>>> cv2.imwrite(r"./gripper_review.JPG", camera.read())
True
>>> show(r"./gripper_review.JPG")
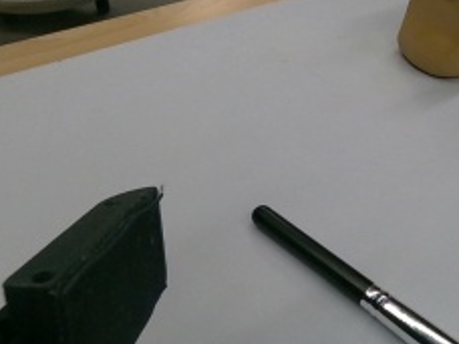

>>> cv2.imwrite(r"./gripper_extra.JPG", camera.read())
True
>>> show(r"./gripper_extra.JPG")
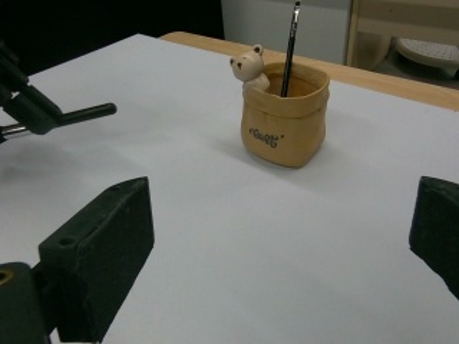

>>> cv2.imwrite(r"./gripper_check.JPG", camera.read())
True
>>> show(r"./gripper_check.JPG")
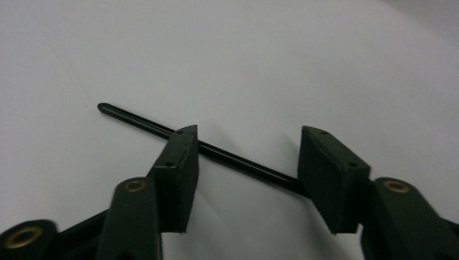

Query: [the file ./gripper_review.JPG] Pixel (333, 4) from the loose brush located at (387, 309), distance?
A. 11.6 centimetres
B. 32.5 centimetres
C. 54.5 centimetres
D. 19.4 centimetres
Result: B
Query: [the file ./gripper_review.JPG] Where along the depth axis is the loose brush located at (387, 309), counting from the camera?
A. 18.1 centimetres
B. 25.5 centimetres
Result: A
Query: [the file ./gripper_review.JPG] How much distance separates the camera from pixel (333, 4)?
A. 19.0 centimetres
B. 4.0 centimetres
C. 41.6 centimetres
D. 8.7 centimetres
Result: C
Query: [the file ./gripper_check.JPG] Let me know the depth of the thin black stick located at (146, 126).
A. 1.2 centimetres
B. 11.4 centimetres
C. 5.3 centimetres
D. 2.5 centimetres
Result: B
